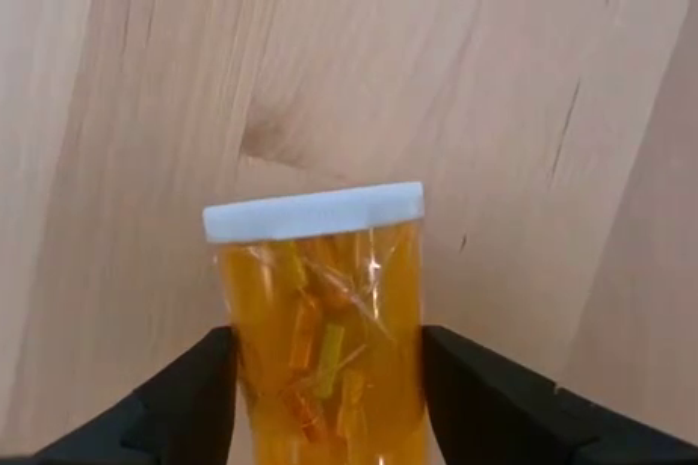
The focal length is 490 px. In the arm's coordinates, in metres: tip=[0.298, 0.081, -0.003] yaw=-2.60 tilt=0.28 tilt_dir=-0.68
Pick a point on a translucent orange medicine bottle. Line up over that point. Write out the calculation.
Translucent orange medicine bottle: pixel (316, 249)
Spot straight below the gripper: (334, 356)
Offset right in the picture ≈ -0.004 m
Offset up in the picture ≈ 0.025 m
Picture right, in the arm's axes = (cos(yaw), sin(yaw)) = (cos(-2.60), sin(-2.60)) = (-0.857, -0.516)
Picture up, in the arm's axes = (-sin(yaw), cos(yaw)) = (0.516, -0.857)
Move = offset right × picture right + offset up × picture up = -0.004 × (-0.857, -0.516) + 0.025 × (0.516, -0.857) = (0.016, -0.019) m
Goal = tip + move = (0.298, 0.081) + (0.016, -0.019) = (0.314, 0.062) m
Distance to move = √(0.016² + (-0.019)²) = 0.025 m
Lined up already (within 0.02 m)? 0.025 ≥ 0.02, so no
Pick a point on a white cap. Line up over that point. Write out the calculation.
White cap: pixel (346, 210)
Spot straight below the gripper: (334, 356)
Offset right in the picture ≈ 0.002 m
Offset up in the picture ≈ 0.032 m
Picture right, in the arm's axes = (cos(yaw), sin(yaw)) = (cos(-2.60), sin(-2.60)) = (-0.857, -0.516)
Picture up, in the arm's axes = (-sin(yaw), cos(yaw)) = (0.516, -0.857)
Move = offset right × picture right + offset up × picture up = 0.002 × (-0.857, -0.516) + 0.032 × (0.516, -0.857) = (0.015, -0.028) m
Goal = tip + move = (0.298, 0.081) + (0.015, -0.028) = (0.313, 0.053) m
Distance to move = √(0.015² + (-0.028)²) = 0.032 m
Lined up already (within 0.02 m)? 0.032 ≥ 0.02, so no
